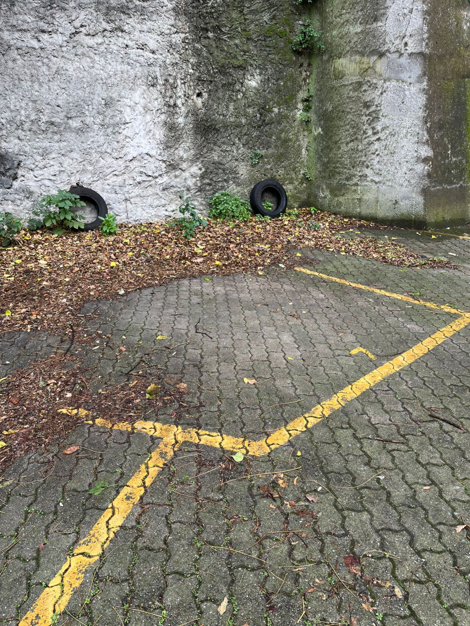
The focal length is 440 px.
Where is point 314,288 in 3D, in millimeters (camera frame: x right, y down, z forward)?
(1166, -355, 6520)

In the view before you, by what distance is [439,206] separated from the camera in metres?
8.83

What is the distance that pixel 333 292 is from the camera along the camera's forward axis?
6387 millimetres

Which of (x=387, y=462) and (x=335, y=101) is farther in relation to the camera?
(x=335, y=101)

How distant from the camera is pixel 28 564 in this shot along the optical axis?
2.51m

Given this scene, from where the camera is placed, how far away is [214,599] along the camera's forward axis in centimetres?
232

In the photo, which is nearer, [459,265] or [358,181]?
[459,265]

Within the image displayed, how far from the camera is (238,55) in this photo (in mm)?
9297

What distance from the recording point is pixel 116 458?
10.7 feet

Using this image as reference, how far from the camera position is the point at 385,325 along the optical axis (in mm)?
5320

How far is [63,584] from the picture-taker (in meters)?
2.39

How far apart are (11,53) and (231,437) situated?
26.7 ft

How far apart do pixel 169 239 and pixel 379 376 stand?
528cm

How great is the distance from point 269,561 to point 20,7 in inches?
370

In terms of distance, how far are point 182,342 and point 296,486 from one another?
230 cm

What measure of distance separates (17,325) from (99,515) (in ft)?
10.6

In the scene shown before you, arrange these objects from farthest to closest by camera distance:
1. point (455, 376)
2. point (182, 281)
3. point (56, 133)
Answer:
point (56, 133) → point (182, 281) → point (455, 376)

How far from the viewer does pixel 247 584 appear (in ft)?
7.88

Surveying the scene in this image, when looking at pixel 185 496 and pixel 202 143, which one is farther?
pixel 202 143

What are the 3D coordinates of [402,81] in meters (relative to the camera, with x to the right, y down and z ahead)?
(3.13, -4.33, 8.30)

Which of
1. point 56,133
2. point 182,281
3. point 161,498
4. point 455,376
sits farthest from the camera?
point 56,133

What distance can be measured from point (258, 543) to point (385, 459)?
1.18 m

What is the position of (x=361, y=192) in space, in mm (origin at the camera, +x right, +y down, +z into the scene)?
(2659, -2525, 9344)
